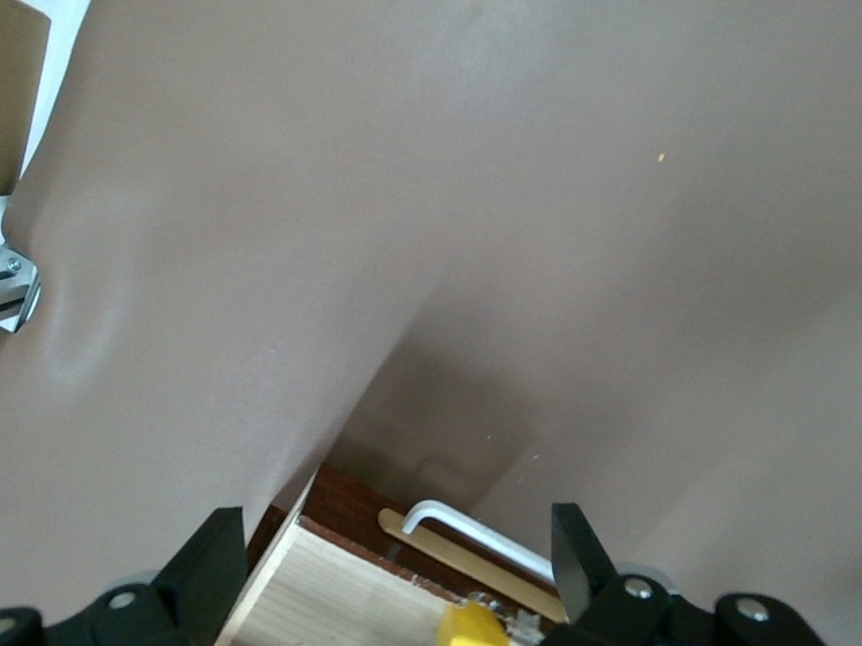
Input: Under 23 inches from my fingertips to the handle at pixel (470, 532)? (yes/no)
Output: yes
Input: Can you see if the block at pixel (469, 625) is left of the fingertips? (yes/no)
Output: no
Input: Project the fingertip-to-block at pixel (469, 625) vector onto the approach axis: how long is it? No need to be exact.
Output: 9 inches
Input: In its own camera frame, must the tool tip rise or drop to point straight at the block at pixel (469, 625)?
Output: down
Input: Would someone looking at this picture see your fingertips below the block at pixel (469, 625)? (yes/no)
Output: no
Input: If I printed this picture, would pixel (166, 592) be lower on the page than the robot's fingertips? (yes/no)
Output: yes
